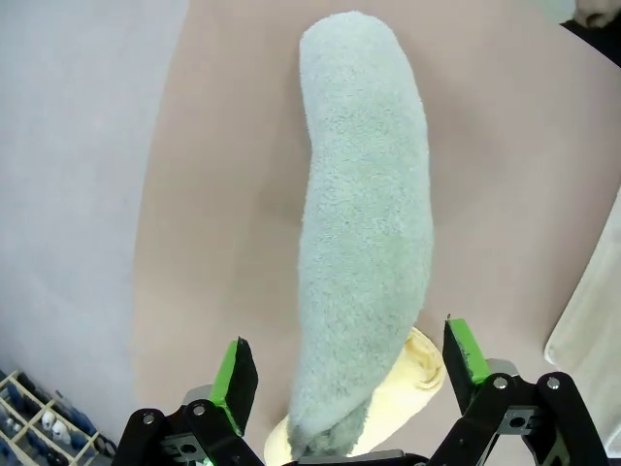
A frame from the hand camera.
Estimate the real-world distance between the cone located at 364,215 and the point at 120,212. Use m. 1.47 m
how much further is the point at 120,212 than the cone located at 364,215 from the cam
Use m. 1.21 m
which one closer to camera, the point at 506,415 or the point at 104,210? The point at 506,415
